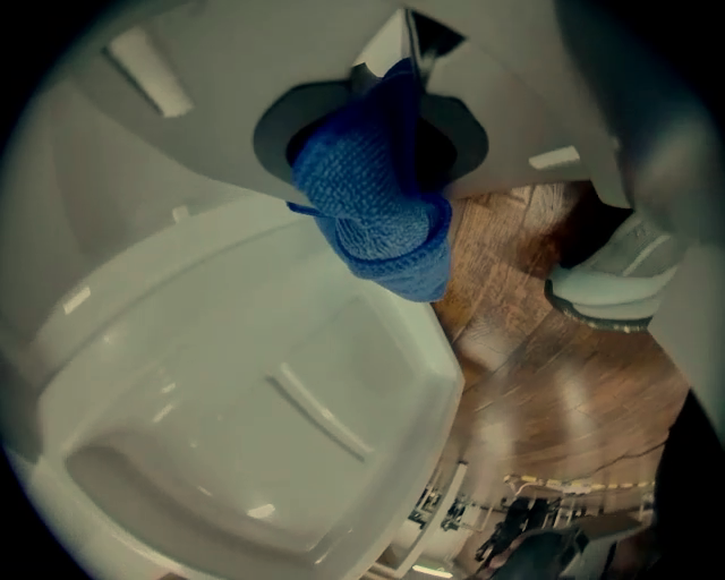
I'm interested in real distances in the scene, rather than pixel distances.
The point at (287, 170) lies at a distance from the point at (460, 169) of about 68 mm.
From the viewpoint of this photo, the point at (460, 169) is 53 mm away.
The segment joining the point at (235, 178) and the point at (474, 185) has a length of 103 mm.
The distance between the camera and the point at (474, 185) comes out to 61 mm.
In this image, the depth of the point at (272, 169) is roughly 54 mm.
